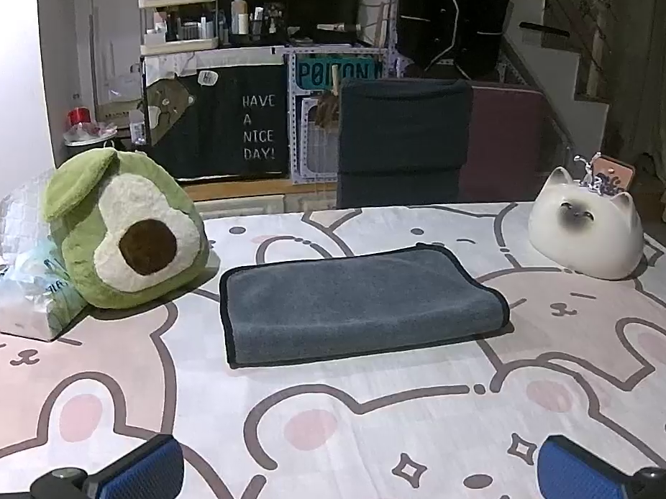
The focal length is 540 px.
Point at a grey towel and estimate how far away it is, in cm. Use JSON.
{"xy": [362, 305], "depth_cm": 58.8}
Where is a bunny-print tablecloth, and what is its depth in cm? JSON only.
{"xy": [362, 437], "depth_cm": 44.6}
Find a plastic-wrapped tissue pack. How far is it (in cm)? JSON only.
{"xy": [26, 293], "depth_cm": 49.8}
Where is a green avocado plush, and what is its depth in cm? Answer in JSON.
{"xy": [120, 239], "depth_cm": 54.7}
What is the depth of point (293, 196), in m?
2.305
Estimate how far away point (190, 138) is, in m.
2.151
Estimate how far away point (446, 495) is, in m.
0.398
